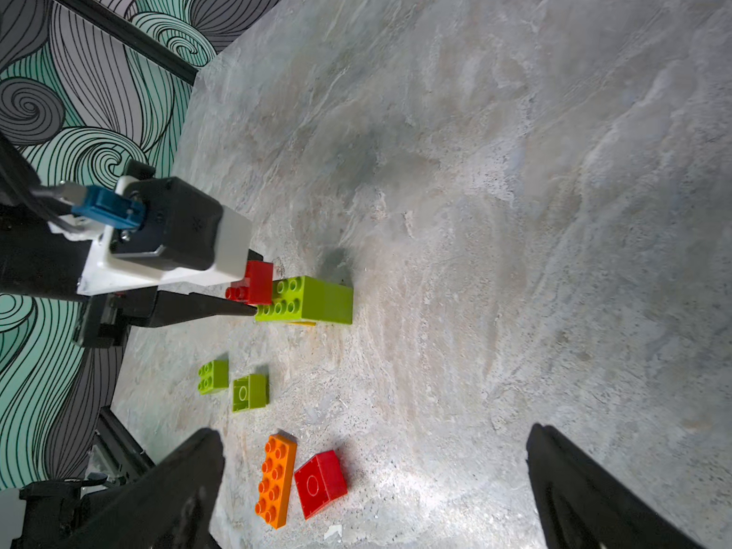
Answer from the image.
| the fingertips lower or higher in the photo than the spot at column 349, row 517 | higher |
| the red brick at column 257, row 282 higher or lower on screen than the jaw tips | higher |
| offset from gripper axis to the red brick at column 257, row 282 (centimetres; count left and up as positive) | [9.0, -3.7] |
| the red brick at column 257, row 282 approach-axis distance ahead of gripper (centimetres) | 15.6 |
